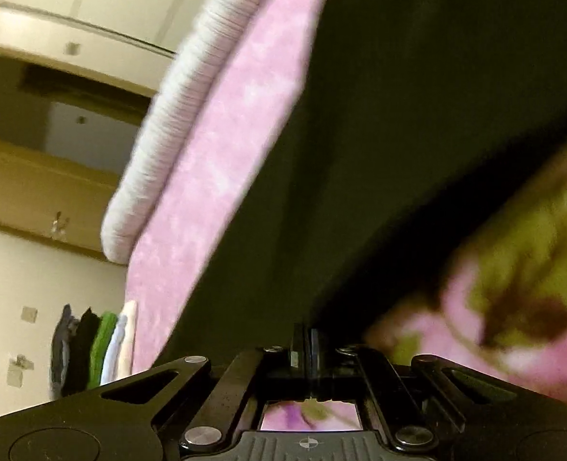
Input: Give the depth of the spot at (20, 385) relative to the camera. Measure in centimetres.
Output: Looks like 139.4 cm.
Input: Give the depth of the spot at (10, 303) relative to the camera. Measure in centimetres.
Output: Looks like 168.1 cm.
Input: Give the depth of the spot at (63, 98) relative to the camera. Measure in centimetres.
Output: Looks like 248.1 cm.
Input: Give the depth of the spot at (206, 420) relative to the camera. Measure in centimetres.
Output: Looks like 6.1 cm.
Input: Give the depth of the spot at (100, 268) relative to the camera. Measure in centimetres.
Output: Looks like 219.2 cm.
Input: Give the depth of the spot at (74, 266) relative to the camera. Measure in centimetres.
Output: Looks like 209.9 cm.
